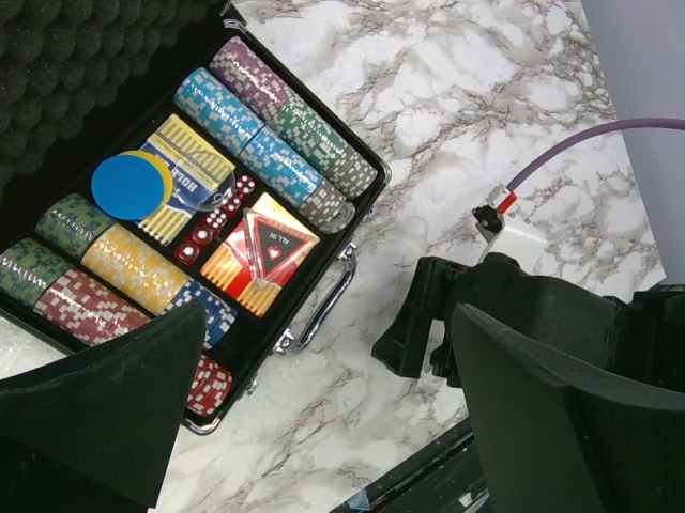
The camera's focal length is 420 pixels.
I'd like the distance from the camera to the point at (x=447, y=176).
Its depth is about 499 millimeters.
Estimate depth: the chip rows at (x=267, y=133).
359 millimeters, roughly.
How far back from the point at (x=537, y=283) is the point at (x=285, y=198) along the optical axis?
Looks like 171 millimeters.
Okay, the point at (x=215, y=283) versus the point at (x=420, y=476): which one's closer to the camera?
It looks like the point at (x=215, y=283) is nearer.
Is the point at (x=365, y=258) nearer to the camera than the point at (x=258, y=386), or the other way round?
The point at (x=258, y=386) is closer.
